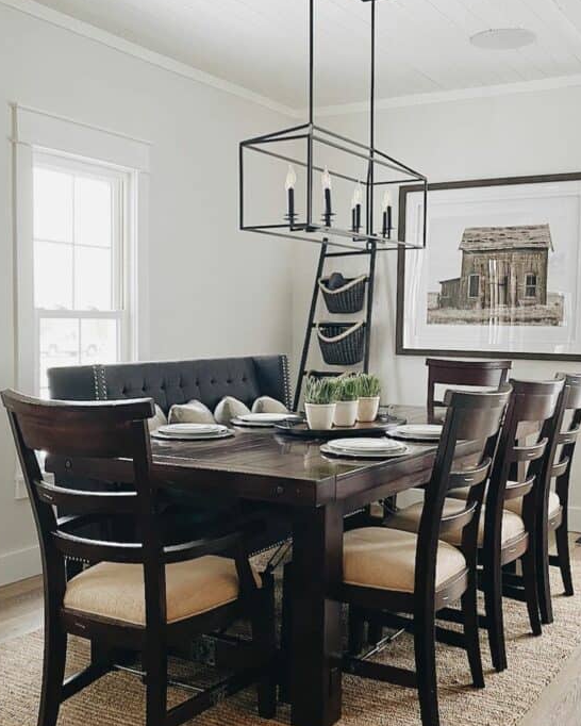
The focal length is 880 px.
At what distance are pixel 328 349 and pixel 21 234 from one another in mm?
2192

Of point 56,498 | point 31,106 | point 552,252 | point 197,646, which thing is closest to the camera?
point 56,498

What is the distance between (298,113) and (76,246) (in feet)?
7.06

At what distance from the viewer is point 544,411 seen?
2.97 meters

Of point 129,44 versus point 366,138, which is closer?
point 129,44

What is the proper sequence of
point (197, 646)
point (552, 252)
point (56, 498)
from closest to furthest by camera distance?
1. point (56, 498)
2. point (197, 646)
3. point (552, 252)

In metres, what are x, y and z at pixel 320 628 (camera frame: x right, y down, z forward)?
(0.08, 0.74, 2.43)

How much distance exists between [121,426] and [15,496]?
215 cm

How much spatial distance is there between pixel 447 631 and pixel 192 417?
53.0 inches

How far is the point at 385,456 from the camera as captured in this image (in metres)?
2.62

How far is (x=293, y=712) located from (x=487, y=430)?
38.9 inches

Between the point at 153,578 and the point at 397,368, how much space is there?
361 centimetres

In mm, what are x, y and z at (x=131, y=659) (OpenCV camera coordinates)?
(-525, 980, 2904)

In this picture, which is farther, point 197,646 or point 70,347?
point 70,347

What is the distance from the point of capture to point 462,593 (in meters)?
2.66

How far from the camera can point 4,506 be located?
154 inches

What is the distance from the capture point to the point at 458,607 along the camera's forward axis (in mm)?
3558

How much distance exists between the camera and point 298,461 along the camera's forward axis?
8.37ft

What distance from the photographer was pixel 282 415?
355 centimetres

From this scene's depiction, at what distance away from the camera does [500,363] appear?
180 inches

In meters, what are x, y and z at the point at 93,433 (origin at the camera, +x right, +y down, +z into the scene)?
(-0.46, 0.17, 2.06)

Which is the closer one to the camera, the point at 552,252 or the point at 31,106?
the point at 31,106

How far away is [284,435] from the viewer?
10.2 ft
